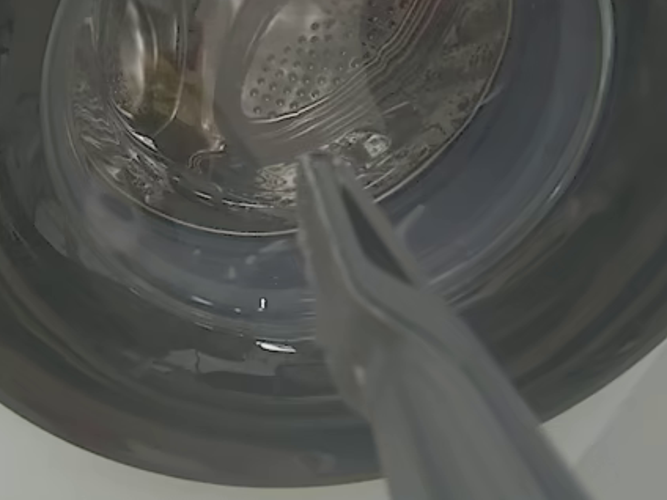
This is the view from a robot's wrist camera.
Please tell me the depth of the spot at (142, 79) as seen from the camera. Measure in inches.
The spot at (142, 79) sits about 16.9 in away.

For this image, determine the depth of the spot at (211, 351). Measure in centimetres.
Depth: 48.4 cm.

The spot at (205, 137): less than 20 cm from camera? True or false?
False

